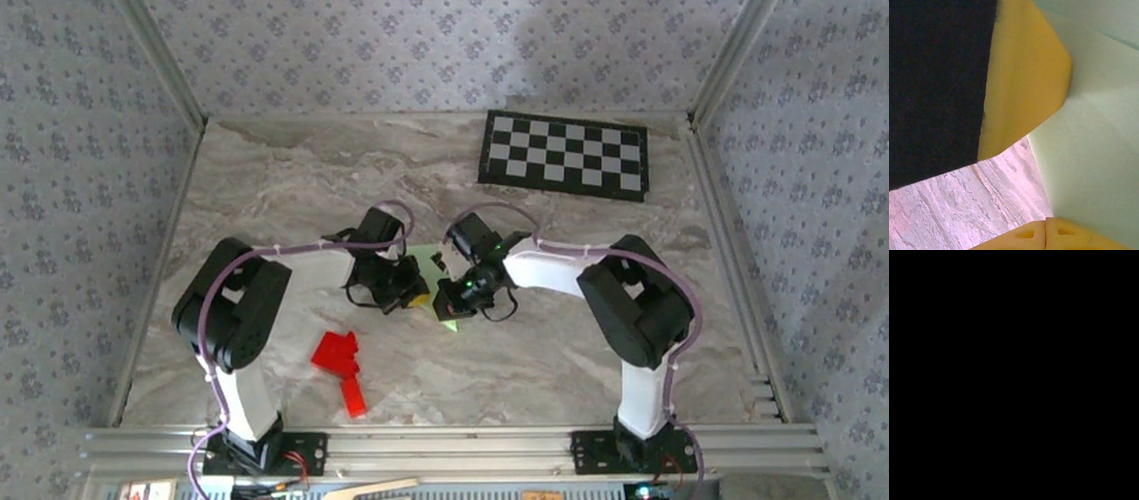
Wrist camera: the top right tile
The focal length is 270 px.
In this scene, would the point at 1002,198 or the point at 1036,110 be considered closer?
the point at 1036,110

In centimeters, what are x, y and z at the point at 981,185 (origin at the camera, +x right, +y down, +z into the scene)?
(-1.5, 2.8, 12.6)

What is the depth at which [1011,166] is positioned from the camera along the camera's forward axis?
11.0cm

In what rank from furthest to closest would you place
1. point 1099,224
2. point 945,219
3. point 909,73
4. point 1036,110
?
point 945,219 > point 1099,224 > point 1036,110 > point 909,73

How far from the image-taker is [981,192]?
0.13m

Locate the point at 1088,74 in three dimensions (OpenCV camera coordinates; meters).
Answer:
(0.022, -0.015, 0.078)

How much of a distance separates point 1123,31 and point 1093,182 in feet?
0.15

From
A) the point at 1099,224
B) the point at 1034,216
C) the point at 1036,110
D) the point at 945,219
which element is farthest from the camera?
the point at 945,219

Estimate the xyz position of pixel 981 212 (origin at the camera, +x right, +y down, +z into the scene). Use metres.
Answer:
(-0.016, 0.042, 0.131)

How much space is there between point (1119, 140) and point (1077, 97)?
0.060 feet

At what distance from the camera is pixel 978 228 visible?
136 millimetres

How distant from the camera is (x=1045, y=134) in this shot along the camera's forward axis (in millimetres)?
94

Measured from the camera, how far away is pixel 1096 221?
8.9 centimetres

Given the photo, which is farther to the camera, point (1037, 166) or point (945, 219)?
point (945, 219)

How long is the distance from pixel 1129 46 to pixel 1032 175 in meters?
0.06

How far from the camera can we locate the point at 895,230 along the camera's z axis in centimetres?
20.5

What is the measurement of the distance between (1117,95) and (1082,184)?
0.03m

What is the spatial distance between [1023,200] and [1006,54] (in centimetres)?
7.4

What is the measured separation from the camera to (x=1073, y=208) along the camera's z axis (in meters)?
0.09

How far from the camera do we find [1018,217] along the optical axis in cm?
11.4

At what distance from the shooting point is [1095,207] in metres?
0.09

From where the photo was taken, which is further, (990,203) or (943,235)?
(943,235)
